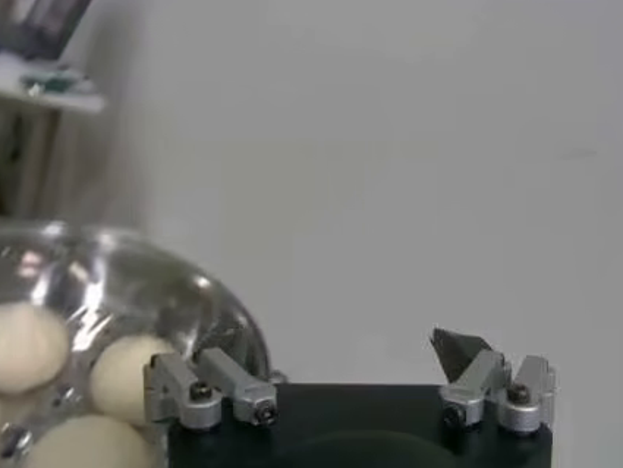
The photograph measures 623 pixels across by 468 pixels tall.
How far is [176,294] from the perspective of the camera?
1.538 feet

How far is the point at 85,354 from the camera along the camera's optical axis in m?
0.42

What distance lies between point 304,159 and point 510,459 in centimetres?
52.3

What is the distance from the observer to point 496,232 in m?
0.42

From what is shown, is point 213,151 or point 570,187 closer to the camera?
point 570,187

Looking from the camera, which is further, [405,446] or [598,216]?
[598,216]

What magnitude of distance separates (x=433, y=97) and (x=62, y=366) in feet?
1.36

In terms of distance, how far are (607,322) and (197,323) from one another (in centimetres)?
34.1

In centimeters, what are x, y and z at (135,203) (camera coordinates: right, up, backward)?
(-38.7, 6.8, -106.2)

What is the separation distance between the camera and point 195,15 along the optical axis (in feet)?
3.01

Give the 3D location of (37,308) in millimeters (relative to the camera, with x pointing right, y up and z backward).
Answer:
(-219, -59, -386)

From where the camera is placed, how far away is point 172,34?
3.256 feet

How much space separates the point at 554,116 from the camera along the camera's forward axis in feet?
1.26

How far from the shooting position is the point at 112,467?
0.939 feet

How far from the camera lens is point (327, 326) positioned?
1.865 feet

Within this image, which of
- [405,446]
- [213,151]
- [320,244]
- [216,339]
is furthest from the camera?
[213,151]

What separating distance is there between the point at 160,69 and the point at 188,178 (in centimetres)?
30.4
